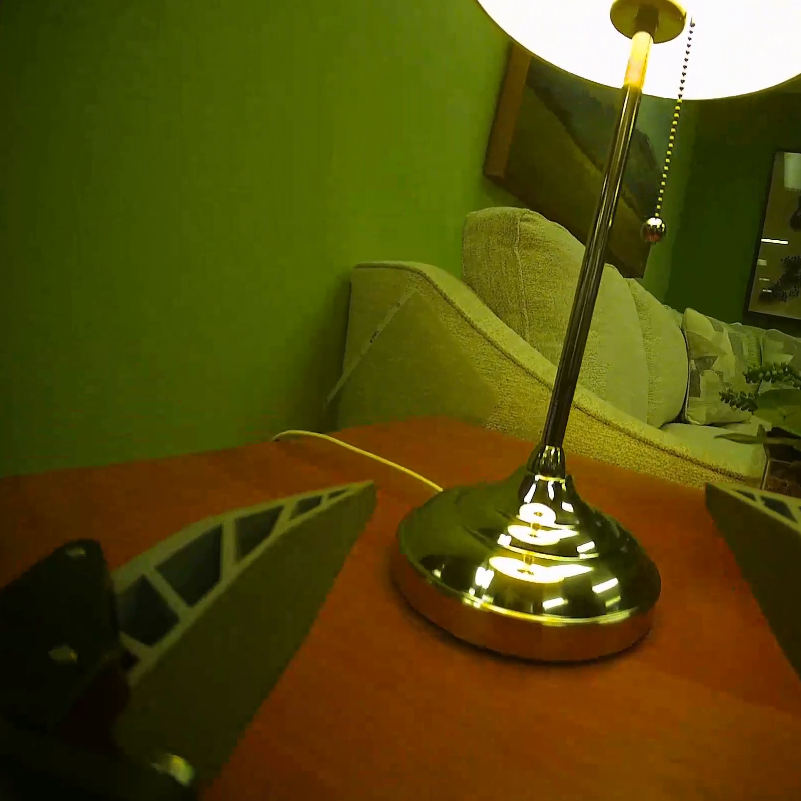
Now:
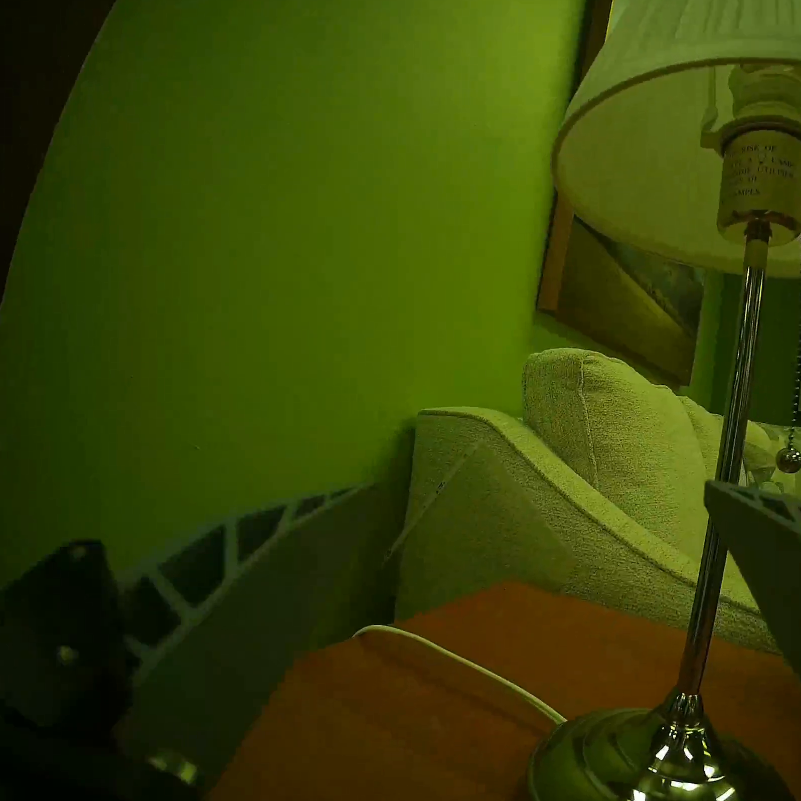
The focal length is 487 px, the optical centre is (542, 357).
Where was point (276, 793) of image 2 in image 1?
[162, 535]
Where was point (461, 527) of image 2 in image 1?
[394, 373]
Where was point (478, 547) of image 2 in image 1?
[410, 391]
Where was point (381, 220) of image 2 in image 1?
[316, 63]
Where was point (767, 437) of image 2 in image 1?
[711, 327]
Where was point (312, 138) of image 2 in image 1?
out of view
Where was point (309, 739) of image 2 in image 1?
[206, 501]
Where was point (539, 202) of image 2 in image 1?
[490, 62]
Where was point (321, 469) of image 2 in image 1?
[254, 312]
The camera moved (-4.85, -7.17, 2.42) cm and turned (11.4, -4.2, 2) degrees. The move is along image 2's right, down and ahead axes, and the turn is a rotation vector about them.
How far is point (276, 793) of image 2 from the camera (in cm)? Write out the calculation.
Match in image 1: (162, 535)
Lens distortion: too large to triangulate
Depth: about 19.6 cm
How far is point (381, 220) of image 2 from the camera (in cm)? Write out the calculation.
Match in image 1: (316, 63)
Lens distortion: too large to triangulate
Depth: about 73.7 cm
